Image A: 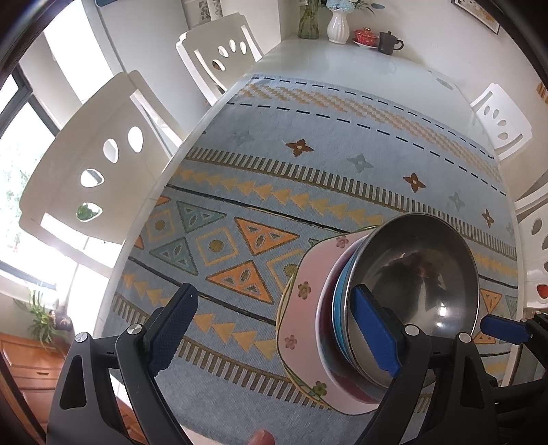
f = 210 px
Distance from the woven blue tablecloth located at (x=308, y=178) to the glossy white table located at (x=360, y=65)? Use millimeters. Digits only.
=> 508
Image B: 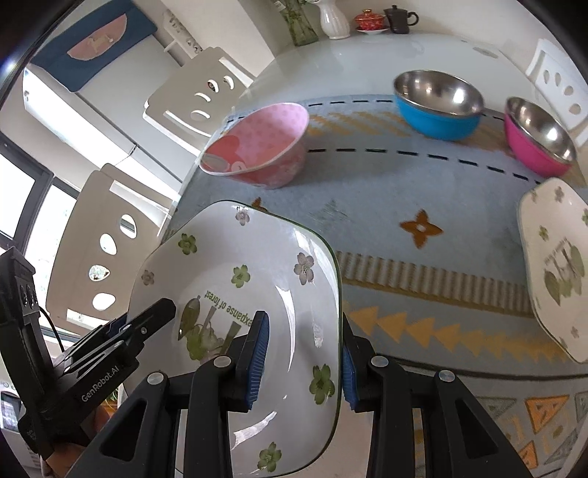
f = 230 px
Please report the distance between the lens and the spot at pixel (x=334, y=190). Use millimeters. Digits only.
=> 232
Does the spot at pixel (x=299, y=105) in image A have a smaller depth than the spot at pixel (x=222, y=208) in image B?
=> No.
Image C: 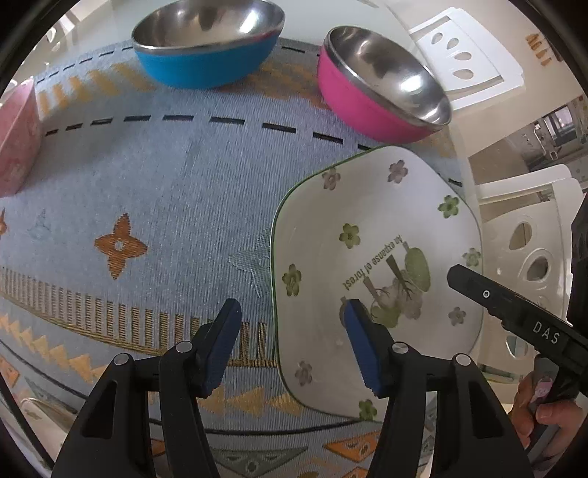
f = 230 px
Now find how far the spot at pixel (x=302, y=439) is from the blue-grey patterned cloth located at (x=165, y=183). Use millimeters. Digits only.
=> 204
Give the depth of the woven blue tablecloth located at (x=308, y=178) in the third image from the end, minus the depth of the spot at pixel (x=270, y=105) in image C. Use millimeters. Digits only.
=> 128
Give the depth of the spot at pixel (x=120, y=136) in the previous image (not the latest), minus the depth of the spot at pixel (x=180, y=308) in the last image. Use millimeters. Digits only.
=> 472
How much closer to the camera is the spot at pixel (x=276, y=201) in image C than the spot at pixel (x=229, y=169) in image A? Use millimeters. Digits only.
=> 156
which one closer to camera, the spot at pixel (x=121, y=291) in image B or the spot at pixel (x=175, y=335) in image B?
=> spot at pixel (x=175, y=335) in image B
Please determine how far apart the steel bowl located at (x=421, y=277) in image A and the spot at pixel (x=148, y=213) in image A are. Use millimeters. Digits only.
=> 344
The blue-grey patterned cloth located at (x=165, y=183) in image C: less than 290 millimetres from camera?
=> Yes.
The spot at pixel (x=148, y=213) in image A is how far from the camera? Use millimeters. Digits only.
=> 279
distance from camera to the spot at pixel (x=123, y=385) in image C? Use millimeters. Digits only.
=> 47
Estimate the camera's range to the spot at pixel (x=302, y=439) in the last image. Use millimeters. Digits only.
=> 121
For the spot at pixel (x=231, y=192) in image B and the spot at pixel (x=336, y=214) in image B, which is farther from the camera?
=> spot at pixel (x=231, y=192) in image B
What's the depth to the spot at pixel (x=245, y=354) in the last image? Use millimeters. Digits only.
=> 124
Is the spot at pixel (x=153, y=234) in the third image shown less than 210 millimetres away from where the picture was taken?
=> Yes.
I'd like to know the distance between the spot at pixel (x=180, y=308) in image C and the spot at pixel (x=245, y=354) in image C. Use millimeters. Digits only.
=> 48
